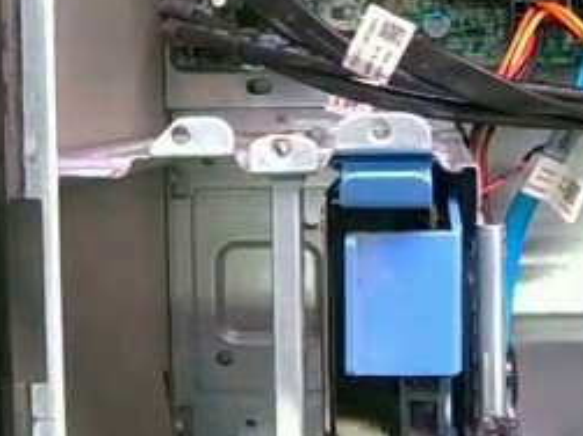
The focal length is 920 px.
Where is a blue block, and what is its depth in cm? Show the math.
Location: (402, 274)
Endpoints: (402, 233), (402, 376)
Span in the image = 376 - 233 = 143 px
Actual span ≈ 2.6 cm
Distance from the camera = focal length × actual span / span in the image = 920 × 2.6 / 143 = 16.7 cm
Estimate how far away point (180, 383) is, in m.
0.320
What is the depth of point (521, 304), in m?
0.323
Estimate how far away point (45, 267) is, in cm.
15.7
